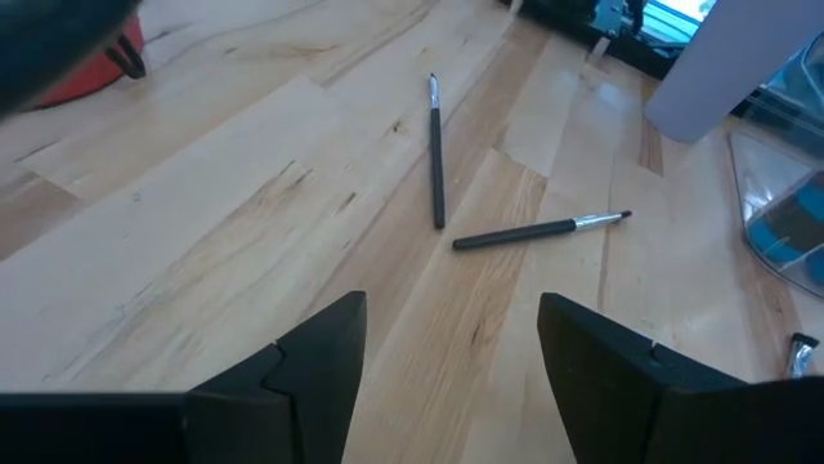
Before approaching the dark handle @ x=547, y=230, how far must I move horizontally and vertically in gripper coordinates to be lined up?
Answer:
right: 6.4 centimeters, down: 2.2 centimeters
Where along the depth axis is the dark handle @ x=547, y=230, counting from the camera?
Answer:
23.5 centimeters
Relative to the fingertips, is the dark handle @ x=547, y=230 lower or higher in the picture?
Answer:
higher
